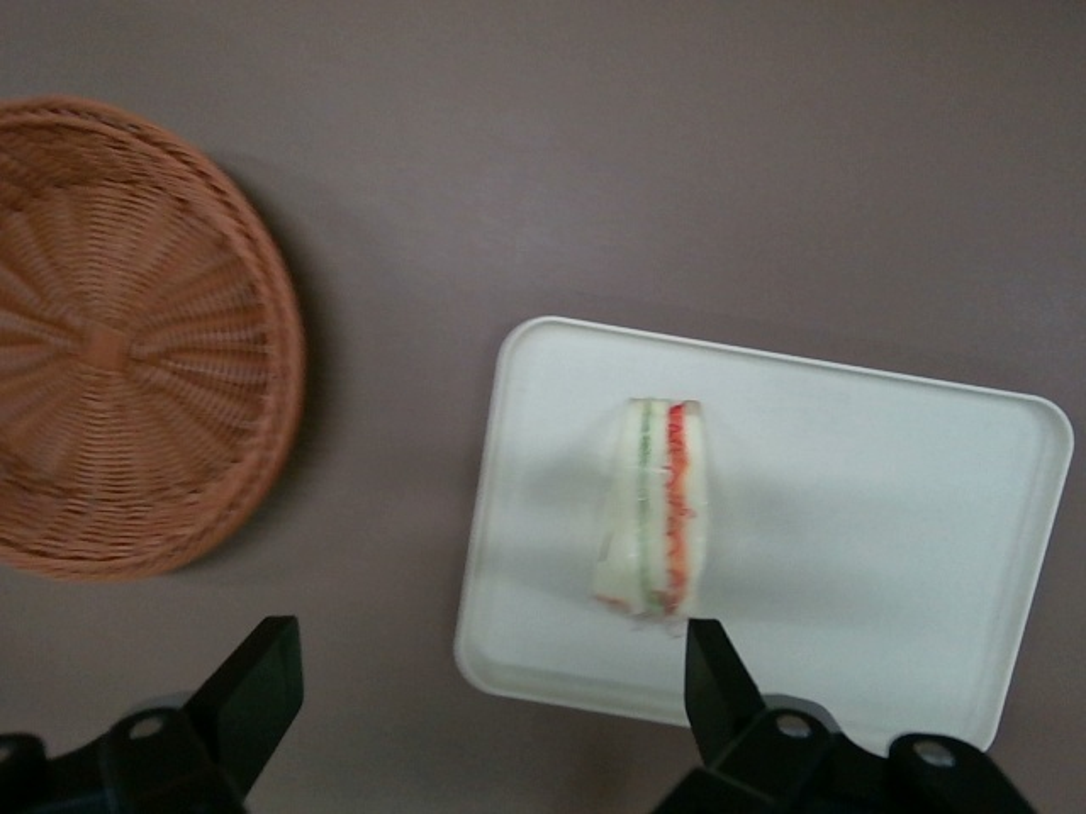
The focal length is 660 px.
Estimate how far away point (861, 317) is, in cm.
42.9
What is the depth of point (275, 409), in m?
0.39
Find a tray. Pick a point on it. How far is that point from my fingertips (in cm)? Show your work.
Where the fingertips would meet: pixel (498, 626), depth ≈ 16.3 cm
Tray: pixel (881, 558), depth ≈ 44.7 cm
Ahead = object depth - fingertip depth = 44.7 - 16.3 = 28.4 cm
Right of the fingertips ≈ 24.0 cm
Down from the fingertips ≈ 4.5 cm
Straight-line distance = sqrt(ahead^2 + right^2 + down^2) = sqrt(28.4^2 + 24.0^2 + 4.5^2) = 37.5 cm
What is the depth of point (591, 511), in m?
0.45
